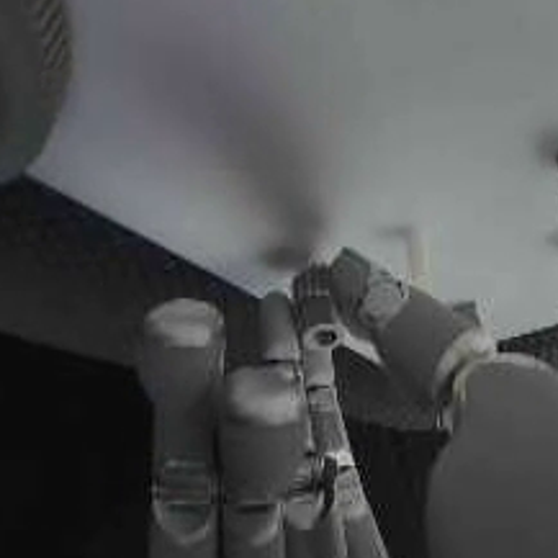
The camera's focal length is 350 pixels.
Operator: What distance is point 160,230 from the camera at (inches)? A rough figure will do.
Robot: 5 inches
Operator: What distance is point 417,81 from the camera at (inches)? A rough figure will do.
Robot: 3 inches
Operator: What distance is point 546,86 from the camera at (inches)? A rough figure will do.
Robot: 3 inches
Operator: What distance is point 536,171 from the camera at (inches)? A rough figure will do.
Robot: 4 inches
